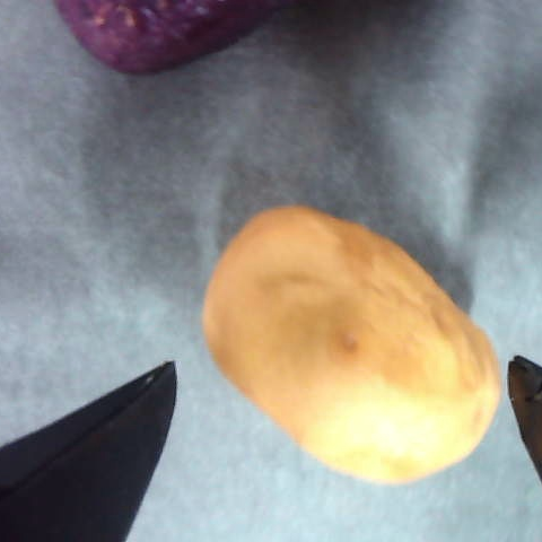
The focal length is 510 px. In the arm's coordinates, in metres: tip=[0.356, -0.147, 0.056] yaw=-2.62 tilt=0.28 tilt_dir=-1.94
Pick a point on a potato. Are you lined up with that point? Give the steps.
Potato: at (352, 344)
Spot straight below the gripper: (343, 375)
Error right in the image ≈ 0.000 m
Error up in the image ≈ 0.010 m
Image right, in the arm's axes = (cos(yaw), sin(yaw)) = (cos(-2.62), sin(-2.62)) = (-0.867, -0.498)
Image up, in the arm's axes = (-sin(yaw), cos(yaw)) = (0.498, -0.867)
Move = error right × image right + error up × image up = 0.000 × (-0.867, -0.498) + 0.010 × (0.498, -0.867) = (0.005, -0.009) m
New position = tip + move = (0.356, -0.147) + (0.005, -0.009) = (0.361, -0.156) m
Length of the move = √(0.005² + (-0.009)²) = 0.010 m
Lined up (within 0.02 m)? 0.010 < 0.02, so yes
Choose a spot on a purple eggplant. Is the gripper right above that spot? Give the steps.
Purple eggplant: at (156, 27)
Spot straight below the gripper: (343, 375)
Error right in the image ≈ -0.040 m
Error up in the image ≈ 0.084 m
Image right, in the arm's axes = (cos(yaw), sin(yaw)) = (cos(-2.62), sin(-2.62)) = (-0.867, -0.498)
Image up, in the arm's axes = (-sin(yaw), cos(yaw)) = (0.498, -0.867)
Move = error right × image right + error up × image up = -0.040 × (-0.867, -0.498) + 0.084 × (0.498, -0.867) = (0.077, -0.053) m
New position = tip + move = (0.356, -0.147) + (0.077, -0.053) = (0.433, -0.200) m
Length of the move = √(0.077² + (-0.053)²) = 0.093 m
Lined up (within 0.02 m)? 0.093 ≥ 0.02, so no
